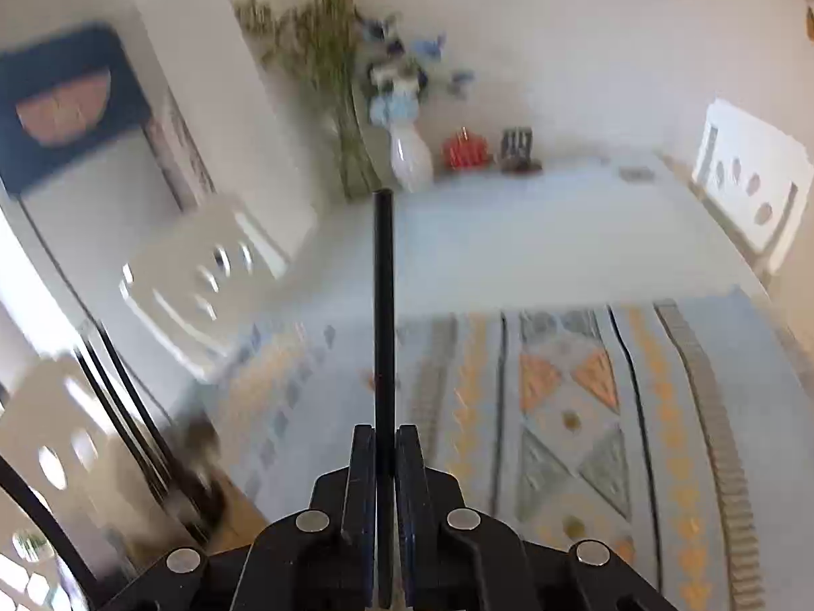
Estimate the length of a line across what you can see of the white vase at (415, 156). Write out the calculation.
True size ≈ 8.8 cm
Edges: (390, 157), (431, 156)
Size in the image = √((431 - 390)² + (157 - 156)²) = 41 px
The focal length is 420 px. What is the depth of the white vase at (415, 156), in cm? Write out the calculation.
Distance = focal length · true size / size in the image = 420 · 8.8 / 41 = 90.1 cm
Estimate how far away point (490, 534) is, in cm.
6.9
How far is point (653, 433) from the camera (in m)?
0.281
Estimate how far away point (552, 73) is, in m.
0.696
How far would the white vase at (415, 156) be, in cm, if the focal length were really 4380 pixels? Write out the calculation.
Distance = focal length · true size / size in the image = 4380 · 8.8 / 41 = 940.1 cm
